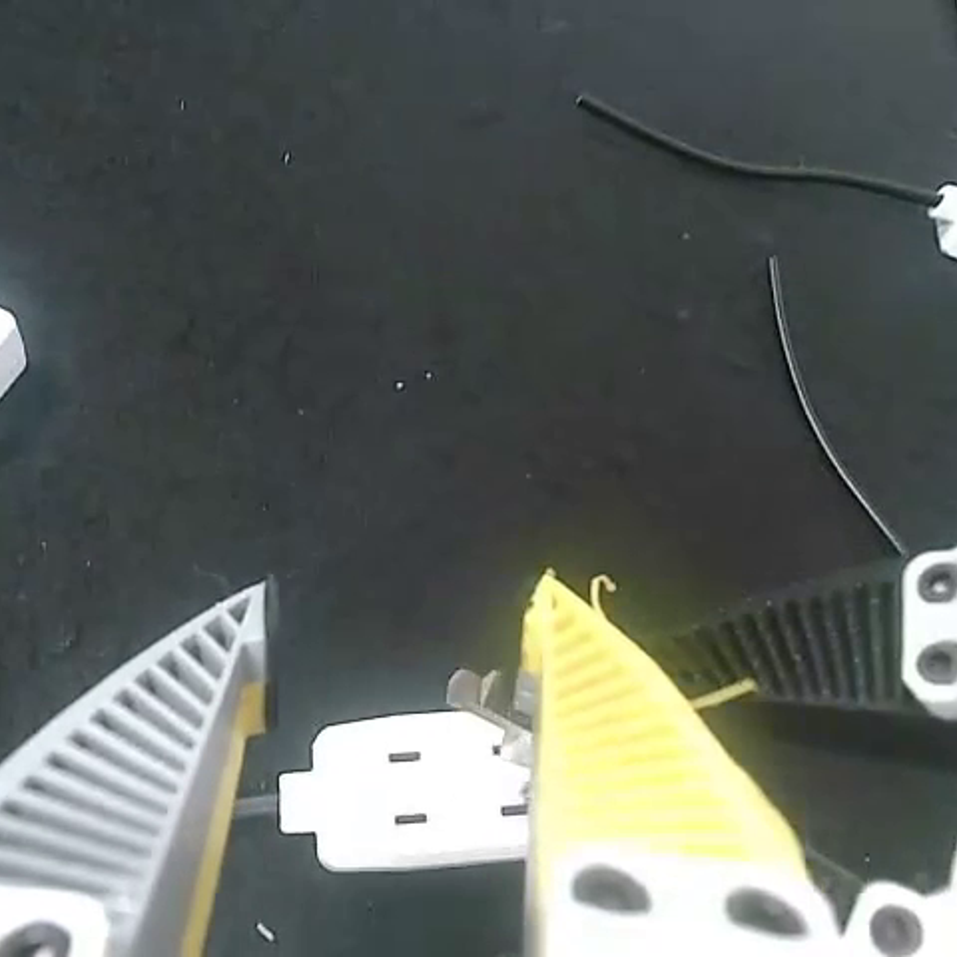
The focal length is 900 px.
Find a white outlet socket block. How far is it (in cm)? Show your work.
Pixel: (401, 800)
Endpoints: (401, 714), (406, 869)
Apparent size = sqrt((406 - 401)^2 + (869 - 714)^2) = 155 px
Actual size: about 2.9 cm
Distance from the camera = focal length * actual size / apparent size = 900 * 2.9 / 155 = 16.8 cm
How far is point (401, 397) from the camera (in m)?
0.245
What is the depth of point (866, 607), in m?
0.123
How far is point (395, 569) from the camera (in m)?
0.221
